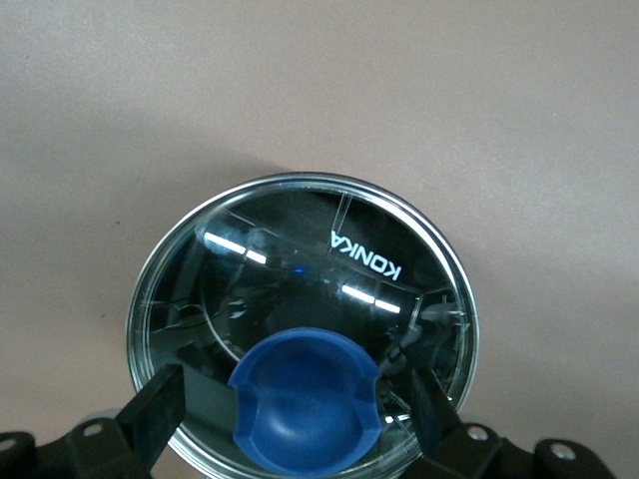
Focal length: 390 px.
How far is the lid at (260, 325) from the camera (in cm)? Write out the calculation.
Actual size ≈ 16.7 cm
Edges: (127, 327), (476, 324)
Size in pixels = √((476 − 127)² + (327 − 324)²) = 349 px
Distance from the camera = focal length × actual size ÷ size in pixels = 390 × 16.7 ÷ 349 = 18.7 cm
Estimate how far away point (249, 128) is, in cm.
24.9
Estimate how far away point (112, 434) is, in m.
0.10
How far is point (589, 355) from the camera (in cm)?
29.0
